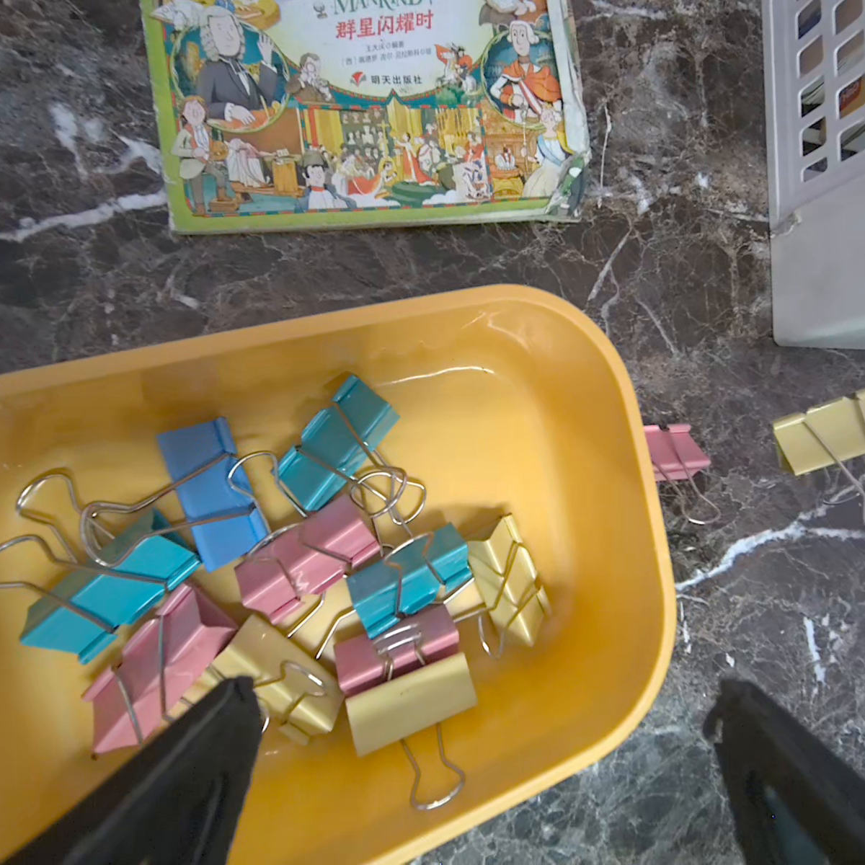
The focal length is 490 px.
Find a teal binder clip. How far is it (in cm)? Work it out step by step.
Location: (426, 569)
Edge pixels: (355, 610), (466, 544)
Size in pixels = √((466 - 355)² + (610 - 544)²) = 129 px
Actual size ≈ 5.1 cm
Distance = focal length · actual size / size in pixels = 490 · 5.1 / 129 = 19.4 cm
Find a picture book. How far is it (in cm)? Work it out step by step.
Location: (339, 112)
Edge pixels: (157, 116), (582, 105)
Size in pixels = √((582 - 157)² + (116 - 105)²) = 425 px
Actual size ≈ 18.3 cm
Distance = focal length · actual size / size in pixels = 490 · 18.3 / 425 = 21.1 cm
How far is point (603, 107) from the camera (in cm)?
25.4
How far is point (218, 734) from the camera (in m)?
0.079
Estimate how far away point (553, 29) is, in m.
0.227
